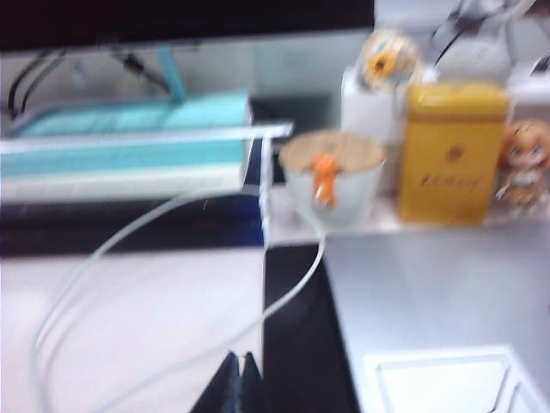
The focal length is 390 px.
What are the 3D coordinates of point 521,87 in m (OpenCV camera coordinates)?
(0.245, -0.119, 0.398)

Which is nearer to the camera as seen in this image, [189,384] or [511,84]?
[189,384]

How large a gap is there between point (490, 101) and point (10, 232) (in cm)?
45.9

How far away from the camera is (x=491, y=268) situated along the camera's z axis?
1.019ft

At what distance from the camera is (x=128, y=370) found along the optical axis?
26.9 cm

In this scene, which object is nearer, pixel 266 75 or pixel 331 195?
pixel 331 195

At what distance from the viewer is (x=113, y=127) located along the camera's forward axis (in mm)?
425

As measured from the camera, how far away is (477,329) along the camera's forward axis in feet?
0.845

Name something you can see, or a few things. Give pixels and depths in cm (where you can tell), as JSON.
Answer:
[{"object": "yellow tin", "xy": [451, 151], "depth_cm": 36.2}, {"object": "white charging cable", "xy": [131, 227]}]

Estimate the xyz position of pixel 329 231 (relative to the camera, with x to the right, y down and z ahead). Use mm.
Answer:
(50, 26, 392)

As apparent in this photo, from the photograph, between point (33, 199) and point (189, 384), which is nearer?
point (189, 384)

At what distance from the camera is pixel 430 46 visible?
23.97 inches

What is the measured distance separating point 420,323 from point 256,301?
0.127 m

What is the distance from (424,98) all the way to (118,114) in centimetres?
34.1

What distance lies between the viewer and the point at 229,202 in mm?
377

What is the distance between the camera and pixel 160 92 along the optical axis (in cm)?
52.3

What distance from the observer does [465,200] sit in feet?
1.258

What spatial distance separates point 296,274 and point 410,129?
17.0 centimetres
